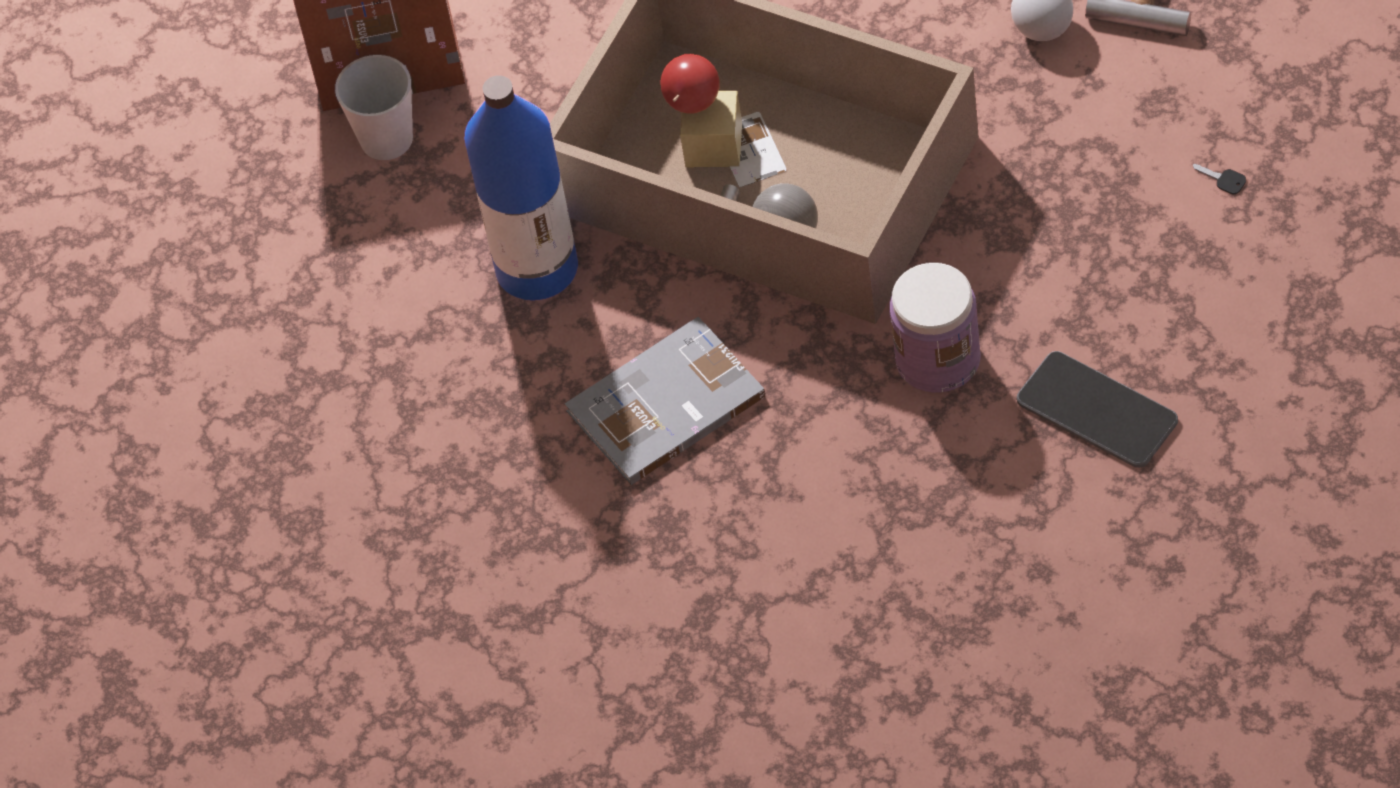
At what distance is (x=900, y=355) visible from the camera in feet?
15.572

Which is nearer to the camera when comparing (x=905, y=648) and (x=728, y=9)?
(x=905, y=648)

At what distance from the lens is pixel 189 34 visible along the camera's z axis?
5129mm

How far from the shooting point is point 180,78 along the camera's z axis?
509.6cm

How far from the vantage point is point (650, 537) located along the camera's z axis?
4711mm

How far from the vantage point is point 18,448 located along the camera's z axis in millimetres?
4846

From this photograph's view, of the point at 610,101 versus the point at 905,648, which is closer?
the point at 905,648

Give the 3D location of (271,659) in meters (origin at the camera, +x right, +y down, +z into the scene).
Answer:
(-0.429, 0.266, 4.675)

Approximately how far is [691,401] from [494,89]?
39.0 centimetres

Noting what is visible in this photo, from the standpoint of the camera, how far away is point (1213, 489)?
467.8 centimetres

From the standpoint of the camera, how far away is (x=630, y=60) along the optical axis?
196.11 inches

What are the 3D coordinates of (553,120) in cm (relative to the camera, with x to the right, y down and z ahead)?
(-15.3, -28.5, 486.4)

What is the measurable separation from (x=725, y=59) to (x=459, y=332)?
436 millimetres

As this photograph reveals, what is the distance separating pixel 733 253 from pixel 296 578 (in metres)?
0.567

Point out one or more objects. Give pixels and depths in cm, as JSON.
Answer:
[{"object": "block", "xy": [713, 133], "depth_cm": 490.7}, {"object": "cup", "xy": [378, 104], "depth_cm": 501.7}]

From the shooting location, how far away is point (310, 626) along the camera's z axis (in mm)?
4692

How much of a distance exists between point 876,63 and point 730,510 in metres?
0.523
